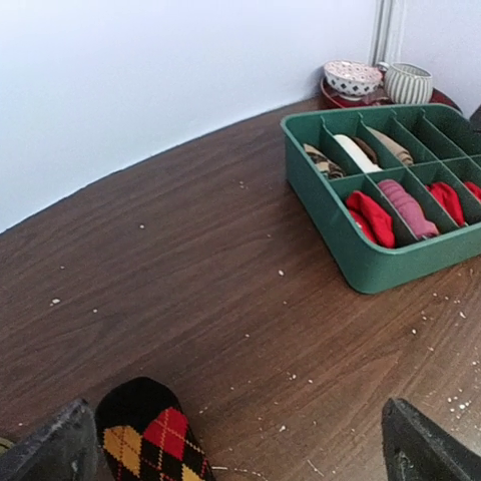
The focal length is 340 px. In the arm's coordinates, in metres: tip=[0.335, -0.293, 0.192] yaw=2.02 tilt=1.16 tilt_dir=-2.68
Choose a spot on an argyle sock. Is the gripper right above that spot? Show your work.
Argyle sock: pixel (147, 440)
Going straight down, the gripper lands at: (247, 468)
Offset right in the image: about -0.079 m
Offset up in the image: about 0.018 m
Image right, in the arm's axes = (cos(yaw), sin(yaw)) = (cos(2.02), sin(2.02)) = (-0.434, 0.901)
Image up, in the arm's axes = (-sin(yaw), cos(yaw)) = (-0.901, -0.434)
Move = offset right * image right + offset up * image up = -0.079 * (-0.434, 0.901) + 0.018 * (-0.901, -0.434) = (0.018, -0.079) m
New position = tip + move = (0.335, -0.293) + (0.018, -0.079) = (0.353, -0.372) m
Length of the move = sqrt(0.018^2 + (-0.079)^2) = 0.081 m
Lined up (within 0.02 m)? 0.081 >= 0.02, so no
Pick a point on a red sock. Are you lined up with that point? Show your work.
Red sock: pixel (441, 190)
Going straight down, the gripper lands at: (247, 468)
Offset right in the image: about 0.240 m
Offset up in the image: about 0.267 m
Image right, in the arm's axes = (cos(yaw), sin(yaw)) = (cos(2.02), sin(2.02)) = (-0.434, 0.901)
Image up, in the arm's axes = (-sin(yaw), cos(yaw)) = (-0.901, -0.434)
Move = offset right * image right + offset up * image up = 0.240 * (-0.434, 0.901) + 0.267 * (-0.901, -0.434) = (-0.345, 0.100) m
New position = tip + move = (0.335, -0.293) + (-0.345, 0.100) = (-0.010, -0.193) m
Length of the move = sqrt((-0.345)^2 + 0.100^2) = 0.359 m
Lined up (within 0.02 m)? 0.359 >= 0.02, so no
